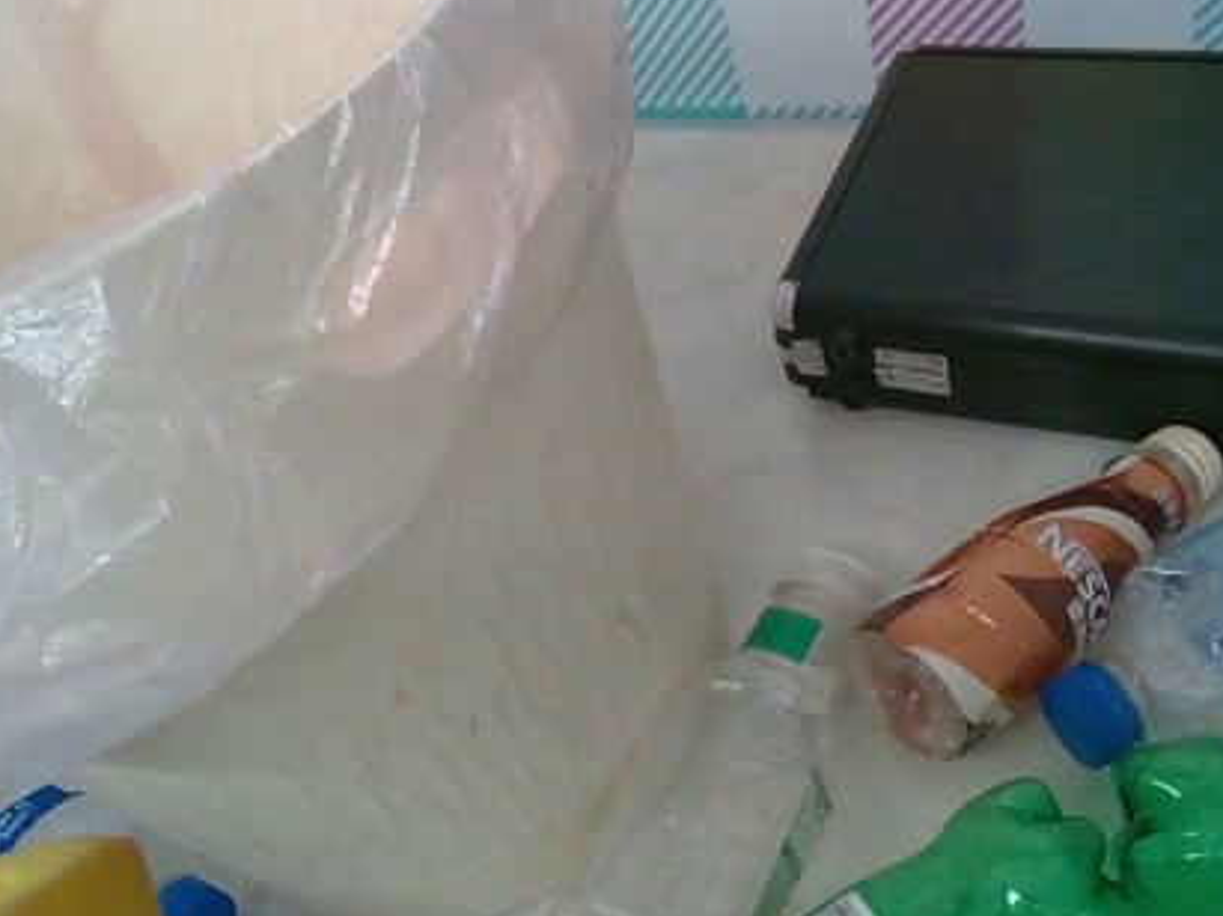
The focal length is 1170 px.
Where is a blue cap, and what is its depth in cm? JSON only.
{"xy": [1090, 706], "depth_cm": 37.4}
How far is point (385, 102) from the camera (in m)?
0.208
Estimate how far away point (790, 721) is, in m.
0.384
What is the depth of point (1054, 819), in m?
0.346
